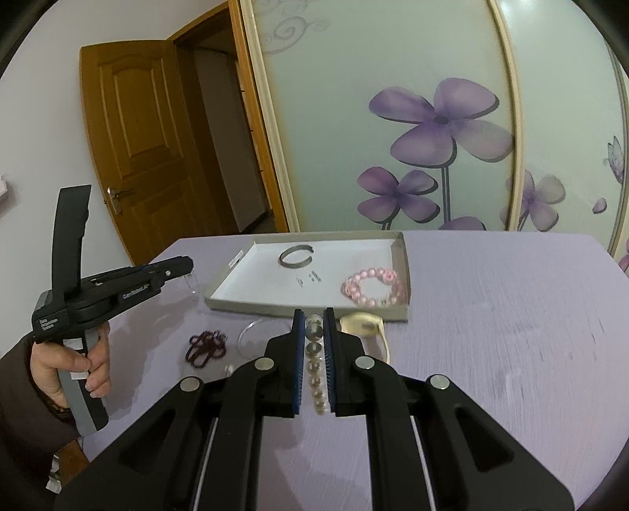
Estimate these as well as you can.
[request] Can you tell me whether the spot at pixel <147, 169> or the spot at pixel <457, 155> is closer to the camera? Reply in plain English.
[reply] That's the spot at pixel <457, 155>.
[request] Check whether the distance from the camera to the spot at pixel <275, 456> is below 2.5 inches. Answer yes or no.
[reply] No
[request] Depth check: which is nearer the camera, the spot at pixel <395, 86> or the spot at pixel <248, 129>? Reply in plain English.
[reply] I'd say the spot at pixel <395, 86>.
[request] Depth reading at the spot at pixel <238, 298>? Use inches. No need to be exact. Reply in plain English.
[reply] The depth is 15 inches.
